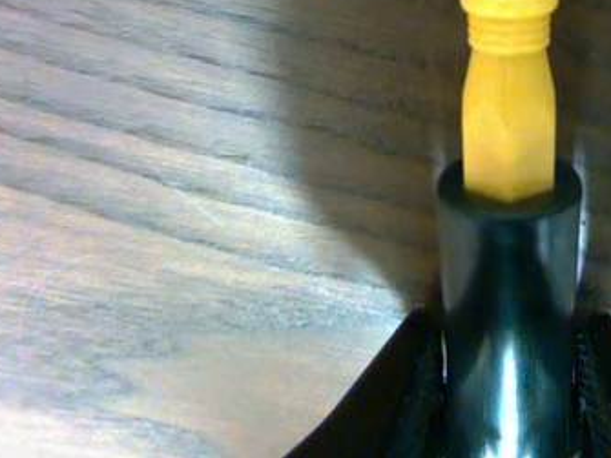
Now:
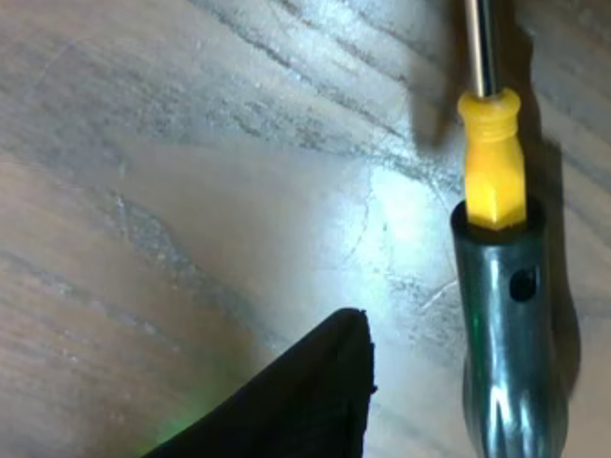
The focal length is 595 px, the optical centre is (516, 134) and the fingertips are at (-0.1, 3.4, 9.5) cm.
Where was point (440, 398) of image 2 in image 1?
out of view
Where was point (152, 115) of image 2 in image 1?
[136, 338]
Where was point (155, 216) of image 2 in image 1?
[186, 429]
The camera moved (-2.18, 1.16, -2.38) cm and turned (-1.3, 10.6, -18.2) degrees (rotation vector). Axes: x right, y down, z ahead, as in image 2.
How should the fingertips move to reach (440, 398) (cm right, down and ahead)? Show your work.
Same point in image 1: out of view, so can't triangulate
Depth ≈ 14.9 cm
Right of the camera = (x - centre x) · depth / focal length = (440 - 516) · 14.9 / 595 = -1.9 cm
Down from the camera = (y - centre y) · depth / focal length = (398 - 134) · 14.9 / 595 = 6.6 cm
From the fingertips = (right, down, depth) - fingertips = (-1.9, 6.6, 14.9) - (-0.1, 3.4, 9.5) = (-1.8, 3.2, 5.4) cm
Would the fingertips close on that exact spot? no
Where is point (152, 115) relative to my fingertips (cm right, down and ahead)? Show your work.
Same point in image 1: (136, 338)
Lens distortion: small
With the camera's turn undone = (136, 338) rotated by (1.3, -10.6, 18.2) degrees = (-91, 187)
Shift in x = -91 - 152 = -243 px
Pixels from centre = -91 - 516 = -607 px
Depth = (focal length · move right - pixels from centre · move ahead) / shift = (595 · (-2.18) - (-607) · (-2.38)) / (-243) = (-1297.1 - 1444.66) / (-243) = -2741.76 / (-243) = 11.3 cm
Right of the camera = (x - centre x) · depth / focal length = (152 - 516) · 11.3 / 595 = -6.9 cm
Down from the camera = (y - centre y) · depth / focal length = (115 - 134) · 11.3 / 595 = -0.4 cm
From the fingertips = (right, down, depth) - fingertips = (-6.9, -0.4, 11.3) - (-0.1, 3.4, 9.5) = (-6.8, -3.8, 1.8) cm
Would the fingertips close on that exact spot? no
